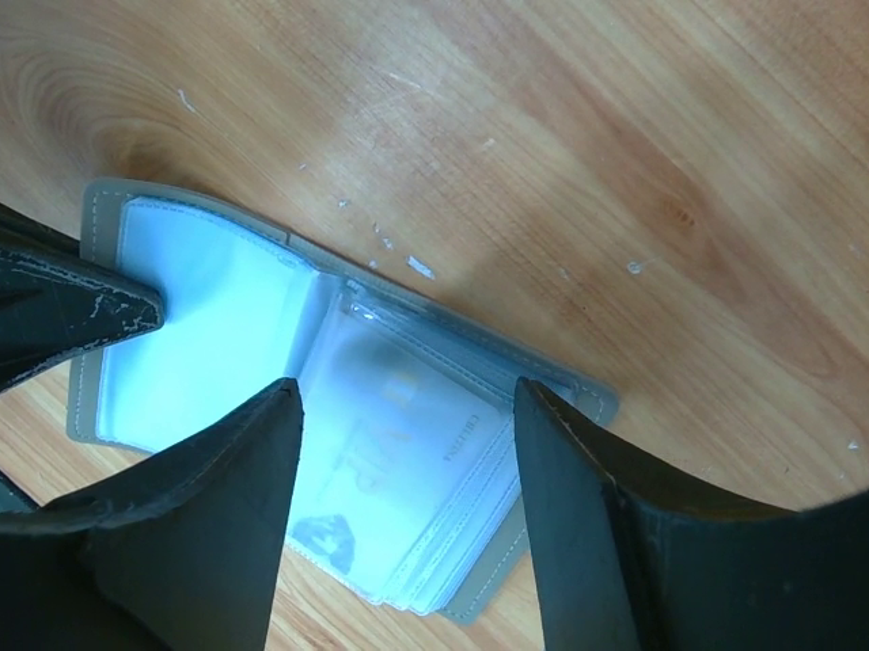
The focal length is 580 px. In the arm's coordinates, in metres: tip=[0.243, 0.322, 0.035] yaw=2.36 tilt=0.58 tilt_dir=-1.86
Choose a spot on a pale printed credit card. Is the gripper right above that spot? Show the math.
Pale printed credit card: at (420, 434)
Going straight down, the gripper lands at: (402, 364)
Error right in the picture: about 0.006 m
Error up in the picture: about -0.021 m
Picture right, in the arm's axes = (cos(yaw), sin(yaw)) = (cos(2.36), sin(2.36)) = (-0.710, 0.704)
Picture up, in the arm's axes = (-sin(yaw), cos(yaw)) = (-0.704, -0.710)
Move = error right * picture right + error up * picture up = 0.006 * (-0.710, 0.704) + (-0.021) * (-0.704, -0.710) = (0.011, 0.019) m
Target = tip + move = (0.243, 0.322) + (0.011, 0.019) = (0.254, 0.341) m
Length of the move = sqrt(0.011^2 + 0.019^2) = 0.022 m
Lined up (within 0.02 m)? 0.022 >= 0.02, so no
